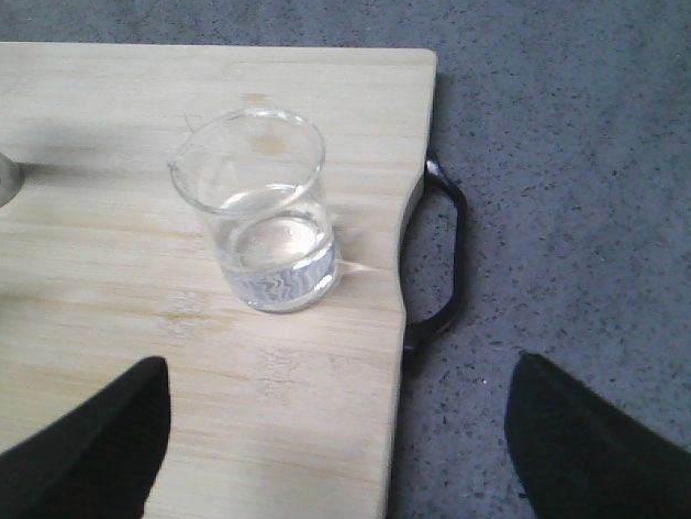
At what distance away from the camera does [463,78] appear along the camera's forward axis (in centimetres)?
31.5

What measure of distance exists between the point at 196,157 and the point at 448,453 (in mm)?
129

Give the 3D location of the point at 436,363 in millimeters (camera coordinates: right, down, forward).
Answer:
(34, 39, 204)

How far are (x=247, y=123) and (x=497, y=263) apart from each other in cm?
11.9

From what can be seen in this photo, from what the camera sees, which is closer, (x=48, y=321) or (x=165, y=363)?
(x=165, y=363)

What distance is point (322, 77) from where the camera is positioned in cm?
29.7

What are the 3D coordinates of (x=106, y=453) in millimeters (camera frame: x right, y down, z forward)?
(-38, 31, 88)

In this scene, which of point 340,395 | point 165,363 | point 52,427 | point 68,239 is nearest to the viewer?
point 52,427

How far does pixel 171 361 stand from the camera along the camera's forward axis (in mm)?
194

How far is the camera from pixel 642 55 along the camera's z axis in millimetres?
313

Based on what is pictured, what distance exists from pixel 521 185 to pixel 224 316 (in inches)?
5.97

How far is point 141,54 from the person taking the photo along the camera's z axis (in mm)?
329

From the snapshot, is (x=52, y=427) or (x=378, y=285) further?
(x=378, y=285)

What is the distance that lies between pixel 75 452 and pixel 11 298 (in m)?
0.171

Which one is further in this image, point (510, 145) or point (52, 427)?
point (510, 145)

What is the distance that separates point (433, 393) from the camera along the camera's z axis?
19.6cm

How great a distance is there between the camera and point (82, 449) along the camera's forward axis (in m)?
0.080

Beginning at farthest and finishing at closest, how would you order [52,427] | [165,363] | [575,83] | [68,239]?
1. [575,83]
2. [68,239]
3. [165,363]
4. [52,427]

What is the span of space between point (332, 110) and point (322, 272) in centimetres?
11.3

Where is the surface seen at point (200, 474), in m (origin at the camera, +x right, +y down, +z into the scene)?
(-0.044, 0.066, 0.168)

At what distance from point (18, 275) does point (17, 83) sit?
0.158 meters

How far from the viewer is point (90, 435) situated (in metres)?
0.083

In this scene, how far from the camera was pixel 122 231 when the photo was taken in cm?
23.7
